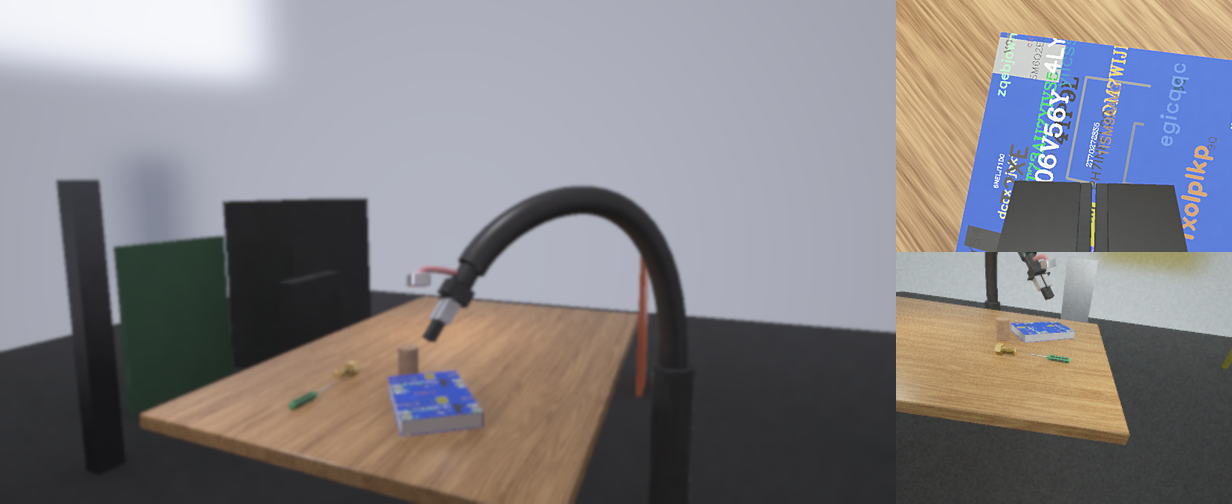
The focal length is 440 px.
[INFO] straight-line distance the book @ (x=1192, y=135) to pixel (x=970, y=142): 133 mm
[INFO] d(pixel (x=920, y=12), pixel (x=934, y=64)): 37 mm
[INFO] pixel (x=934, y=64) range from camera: 281 mm
